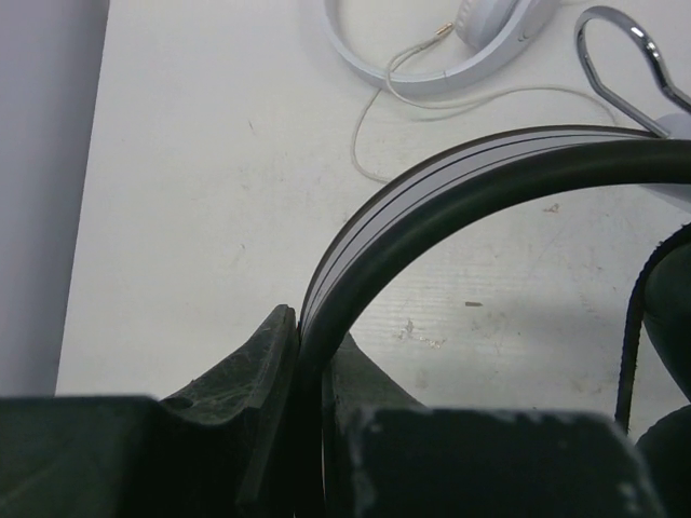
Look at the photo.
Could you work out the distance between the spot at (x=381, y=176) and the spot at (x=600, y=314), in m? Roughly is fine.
0.19
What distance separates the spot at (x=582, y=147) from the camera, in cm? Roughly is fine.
8
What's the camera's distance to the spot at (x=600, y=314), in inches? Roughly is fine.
13
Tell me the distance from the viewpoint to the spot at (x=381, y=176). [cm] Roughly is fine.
40
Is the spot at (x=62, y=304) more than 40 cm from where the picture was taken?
Yes
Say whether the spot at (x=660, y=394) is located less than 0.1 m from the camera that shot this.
No
